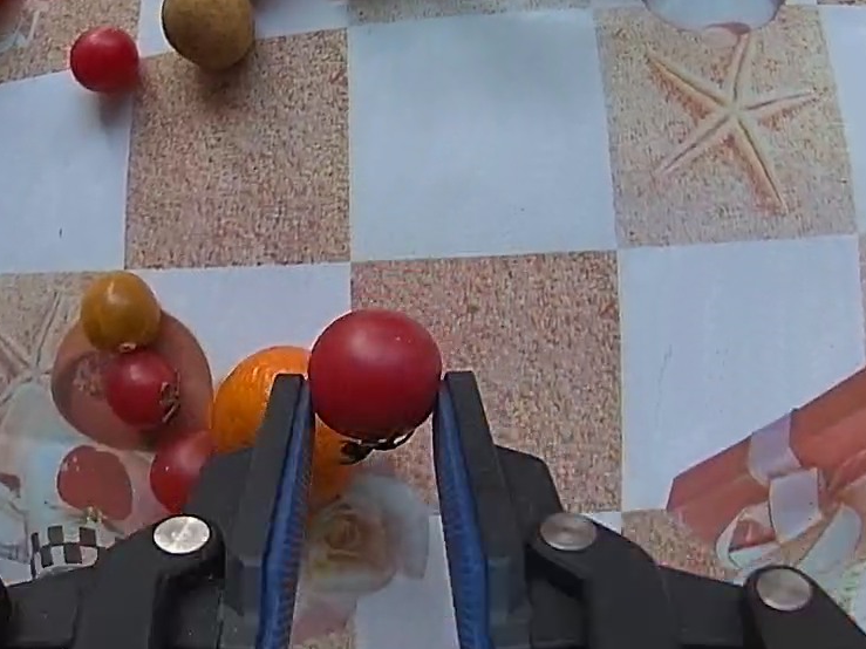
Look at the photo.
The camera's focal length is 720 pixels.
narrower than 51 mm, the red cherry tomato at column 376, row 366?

yep

